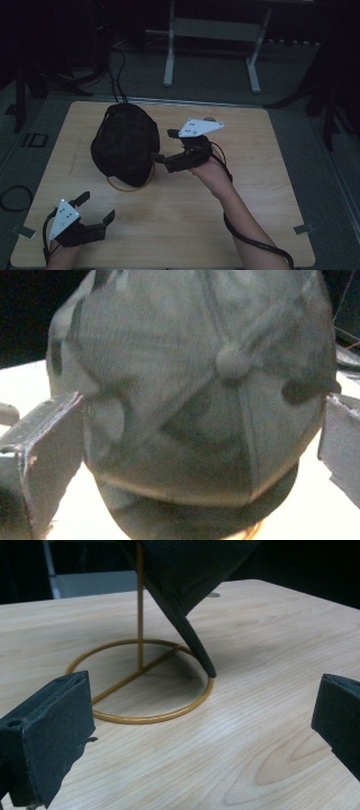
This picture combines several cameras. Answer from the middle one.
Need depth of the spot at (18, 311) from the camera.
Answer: Close to 102 centimeters.
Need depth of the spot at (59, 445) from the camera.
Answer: Close to 8 centimeters.
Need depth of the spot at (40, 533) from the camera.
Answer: Close to 7 centimeters.
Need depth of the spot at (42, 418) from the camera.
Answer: Close to 8 centimeters.
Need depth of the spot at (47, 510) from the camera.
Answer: Close to 7 centimeters.
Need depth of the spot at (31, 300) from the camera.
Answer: Close to 101 centimeters.
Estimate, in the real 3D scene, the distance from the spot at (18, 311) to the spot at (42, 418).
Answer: I'd say 112 centimeters.
